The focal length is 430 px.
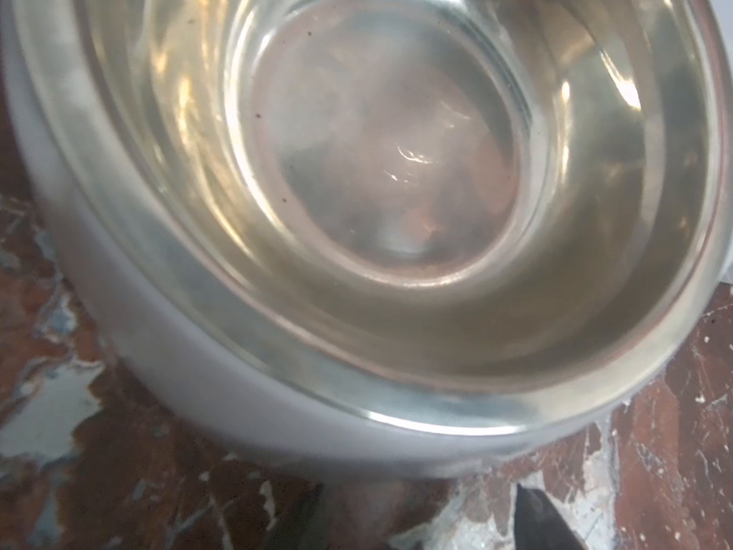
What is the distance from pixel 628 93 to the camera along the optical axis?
10.2 cm

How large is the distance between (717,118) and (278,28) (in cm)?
10.7

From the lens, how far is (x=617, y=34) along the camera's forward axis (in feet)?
0.334

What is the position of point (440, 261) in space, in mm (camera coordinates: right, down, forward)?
(21, -3, 115)

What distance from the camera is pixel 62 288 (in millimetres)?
99

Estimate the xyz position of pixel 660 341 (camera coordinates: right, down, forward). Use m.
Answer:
(0.052, 0.011, 0.069)

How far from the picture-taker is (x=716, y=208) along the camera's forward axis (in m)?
0.079

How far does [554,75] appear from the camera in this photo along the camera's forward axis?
0.387 feet

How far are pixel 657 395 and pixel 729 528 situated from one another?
4.9 centimetres

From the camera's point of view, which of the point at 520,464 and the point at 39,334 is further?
the point at 520,464

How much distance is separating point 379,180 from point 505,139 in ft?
0.144

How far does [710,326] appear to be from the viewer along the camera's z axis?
5.70 inches

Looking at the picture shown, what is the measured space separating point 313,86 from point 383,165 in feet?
0.086

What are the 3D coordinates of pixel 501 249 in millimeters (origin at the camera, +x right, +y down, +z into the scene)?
(39, -7, 118)

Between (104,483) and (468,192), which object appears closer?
(104,483)

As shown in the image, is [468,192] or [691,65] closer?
[691,65]

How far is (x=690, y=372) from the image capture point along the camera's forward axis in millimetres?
139

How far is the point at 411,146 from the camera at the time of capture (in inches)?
4.75

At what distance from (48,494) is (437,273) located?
93 mm

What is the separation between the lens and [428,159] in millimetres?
121

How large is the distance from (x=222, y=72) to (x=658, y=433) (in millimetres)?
162
